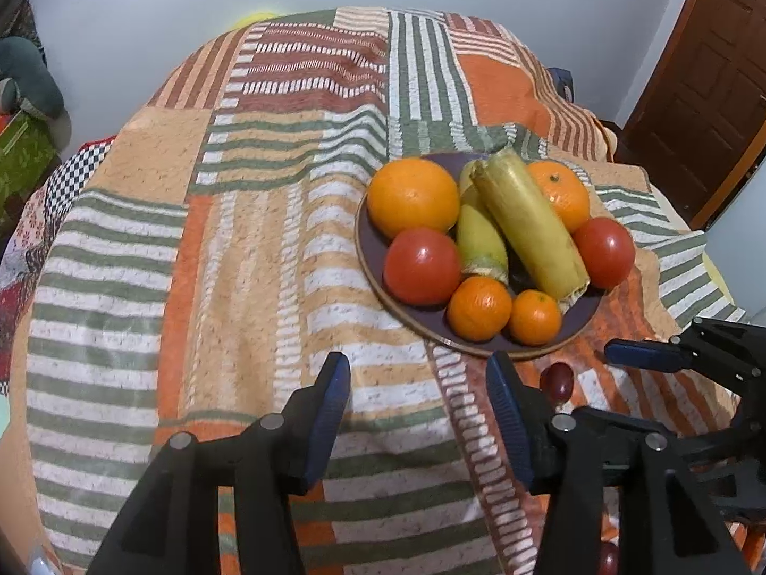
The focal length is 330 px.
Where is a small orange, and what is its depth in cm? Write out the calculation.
Location: (479, 306)
Endpoints: (458, 335), (499, 282)
Size in the image = √((499 − 458)² + (335 − 282)²) = 67 px
True size ≈ 3.7 cm
Distance = focal length × true size / size in the image = 330 × 3.7 / 67 = 18.2 cm
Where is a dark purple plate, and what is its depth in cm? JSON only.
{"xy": [429, 323], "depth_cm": 18.7}
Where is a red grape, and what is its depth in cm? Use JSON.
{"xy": [558, 378], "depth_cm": 16.8}
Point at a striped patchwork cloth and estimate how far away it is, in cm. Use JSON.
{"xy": [201, 282], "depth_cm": 18.9}
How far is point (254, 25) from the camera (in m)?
0.305
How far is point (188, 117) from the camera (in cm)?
24.4
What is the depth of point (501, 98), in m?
0.370
